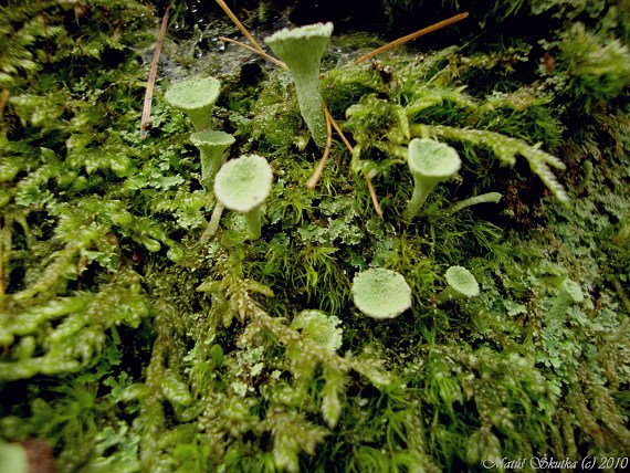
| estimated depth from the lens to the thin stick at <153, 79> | 6.6 centimetres. |
